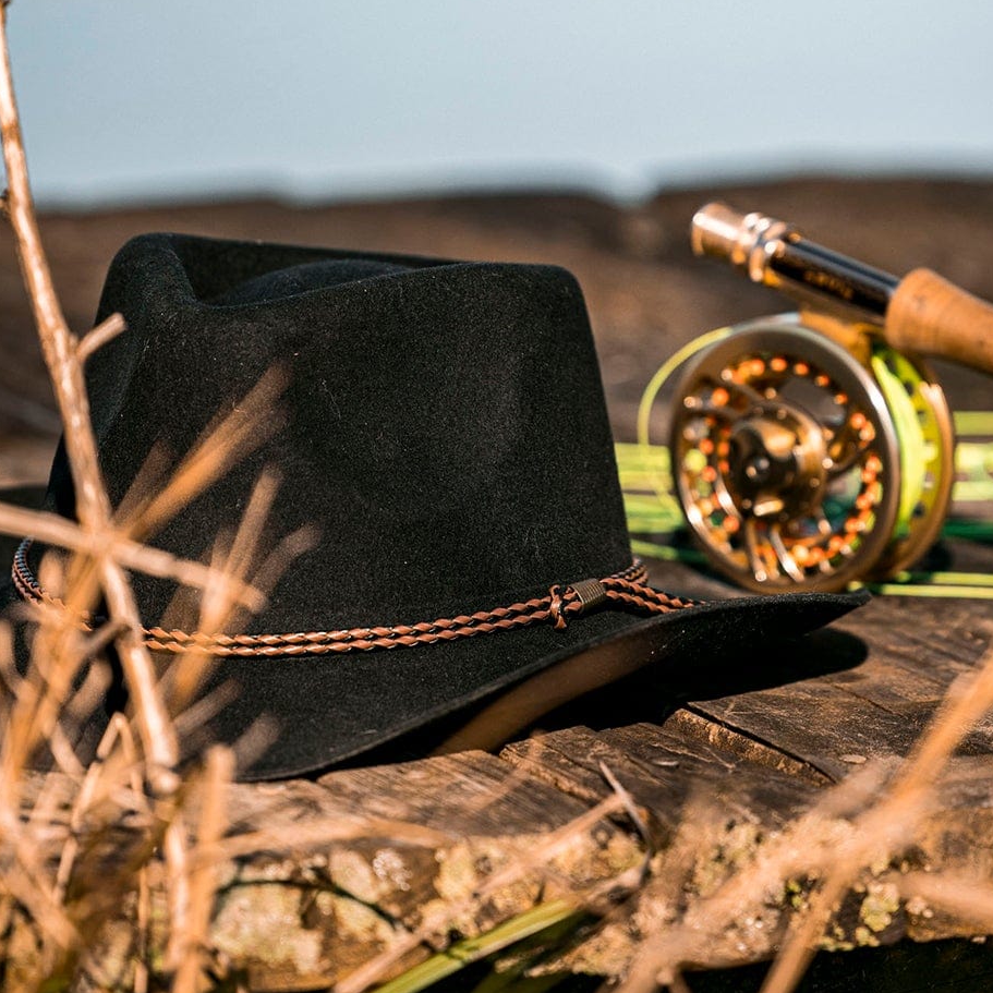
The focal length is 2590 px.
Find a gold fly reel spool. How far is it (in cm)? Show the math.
Pixel: (810, 453)
Endpoints: (678, 391), (943, 517)
Size in the image = √((943 − 678)² + (517 − 391)²) = 293 px
True size ≈ 11.2 cm
Depth = focal length × true size / size in the image = 2590 × 11.2 / 293 = 99.0 cm
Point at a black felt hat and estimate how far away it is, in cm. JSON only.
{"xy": [386, 505], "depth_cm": 77.1}
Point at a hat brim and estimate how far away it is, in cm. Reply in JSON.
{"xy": [280, 689], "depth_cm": 75.8}
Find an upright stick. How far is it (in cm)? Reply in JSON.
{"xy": [71, 395], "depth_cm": 65.9}
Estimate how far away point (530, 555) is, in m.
0.791
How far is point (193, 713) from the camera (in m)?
0.735
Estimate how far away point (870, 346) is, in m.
0.988
